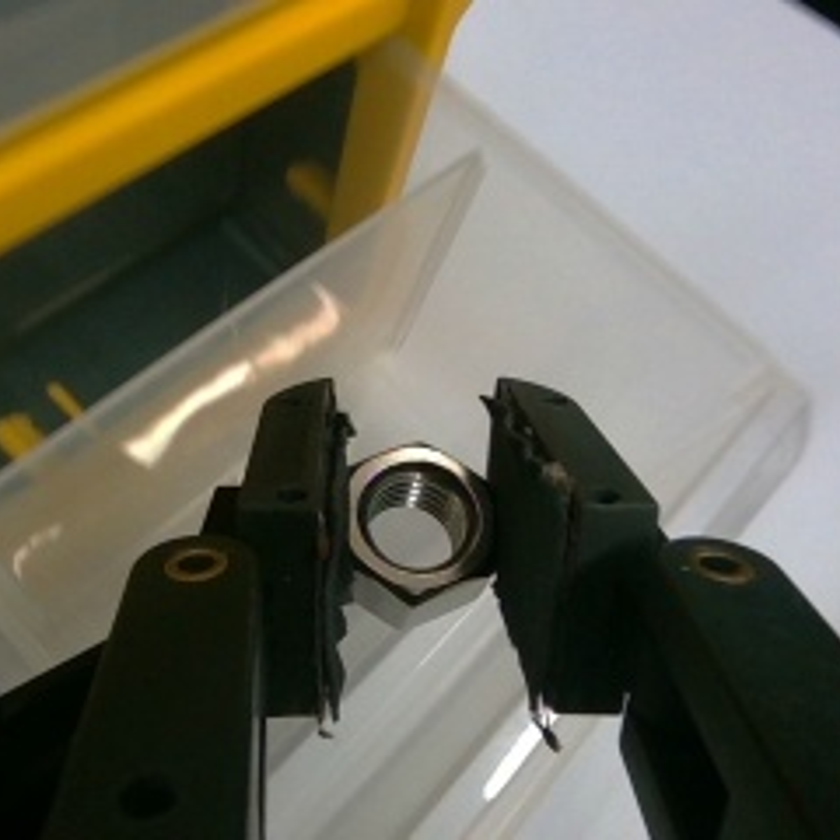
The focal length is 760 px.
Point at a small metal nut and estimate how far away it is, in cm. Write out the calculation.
Location: (411, 477)
Edges: (418, 446), (418, 621)
Apparent size = 621 - 446 = 175 px
True size ≈ 2.1 cm
Depth = focal length * true size / apparent size = 760 * 2.1 / 175 = 9.1 cm
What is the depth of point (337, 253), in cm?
13.2
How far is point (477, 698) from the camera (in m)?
0.196
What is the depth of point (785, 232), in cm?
29.2
